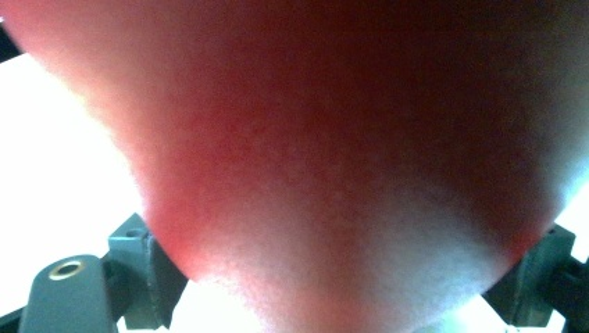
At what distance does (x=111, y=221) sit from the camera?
0.173m

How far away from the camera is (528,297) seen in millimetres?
67

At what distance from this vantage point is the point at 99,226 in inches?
6.74

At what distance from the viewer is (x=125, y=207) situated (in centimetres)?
18.0

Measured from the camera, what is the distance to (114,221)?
17.2 cm

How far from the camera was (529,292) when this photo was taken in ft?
0.217

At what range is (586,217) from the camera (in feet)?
0.514
